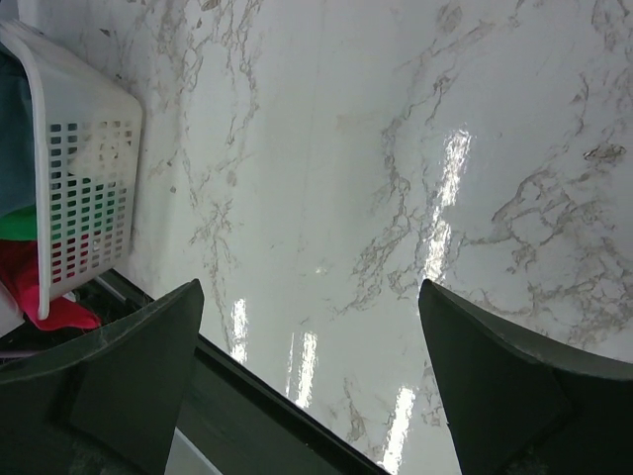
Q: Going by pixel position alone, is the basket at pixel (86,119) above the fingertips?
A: Yes.
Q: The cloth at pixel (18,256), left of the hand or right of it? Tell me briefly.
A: Left!
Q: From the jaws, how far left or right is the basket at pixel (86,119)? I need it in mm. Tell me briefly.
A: Maybe 191 mm left.
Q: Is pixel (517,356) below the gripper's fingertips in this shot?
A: Yes.
